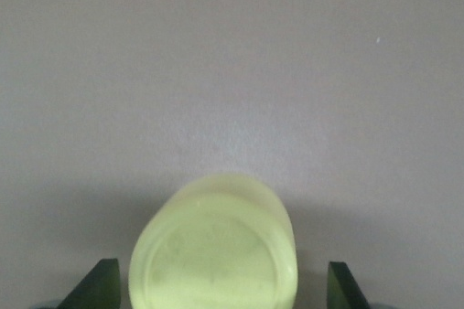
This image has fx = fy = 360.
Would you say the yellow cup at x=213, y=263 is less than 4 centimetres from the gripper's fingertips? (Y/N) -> N
